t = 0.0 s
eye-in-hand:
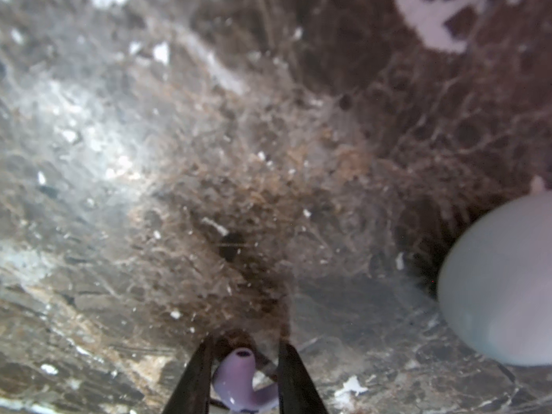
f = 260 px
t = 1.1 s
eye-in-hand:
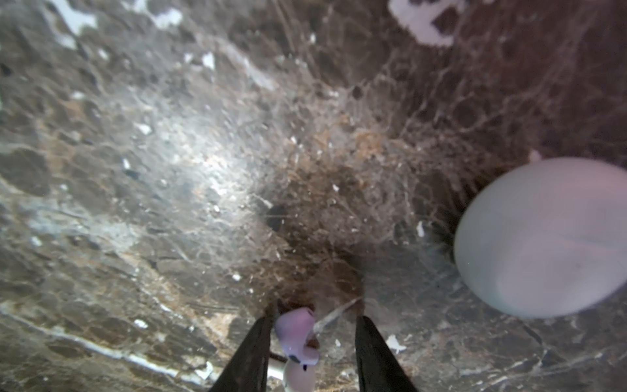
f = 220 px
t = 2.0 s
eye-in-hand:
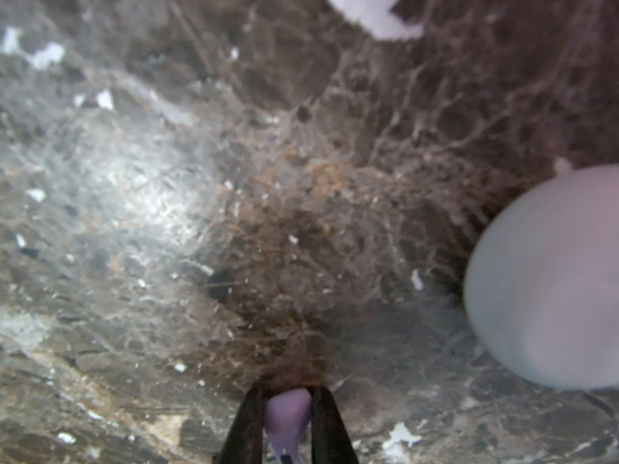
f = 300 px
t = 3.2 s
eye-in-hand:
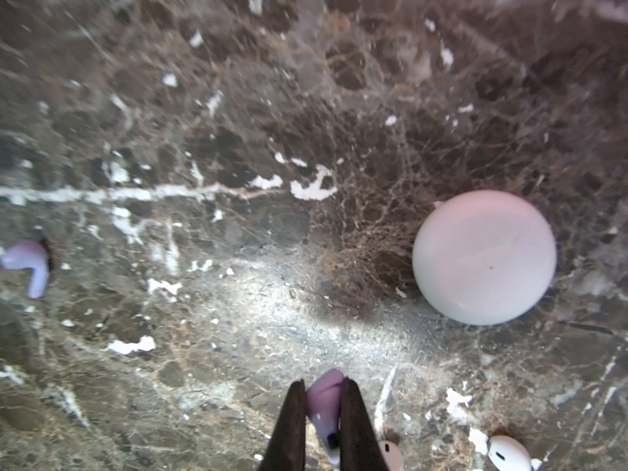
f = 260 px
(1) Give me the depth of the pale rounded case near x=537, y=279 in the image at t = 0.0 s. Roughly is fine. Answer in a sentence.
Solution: In camera coordinates, the pale rounded case near x=537, y=279 in the image at t = 0.0 s has a depth of 7 centimeters.
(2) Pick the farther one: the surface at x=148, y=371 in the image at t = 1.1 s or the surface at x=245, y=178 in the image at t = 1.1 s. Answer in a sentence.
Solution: Of the surface at x=148, y=371 in the image at t = 1.1 s and the surface at x=245, y=178 in the image at t = 1.1 s, the camera is farther from the surface at x=148, y=371 in the image at t = 1.1 s.
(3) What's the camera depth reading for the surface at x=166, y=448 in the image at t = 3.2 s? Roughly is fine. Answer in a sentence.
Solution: The camera is separated from the surface at x=166, y=448 in the image at t = 3.2 s by 16 centimeters.
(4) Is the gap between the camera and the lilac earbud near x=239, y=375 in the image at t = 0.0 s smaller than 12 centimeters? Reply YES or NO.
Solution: YES
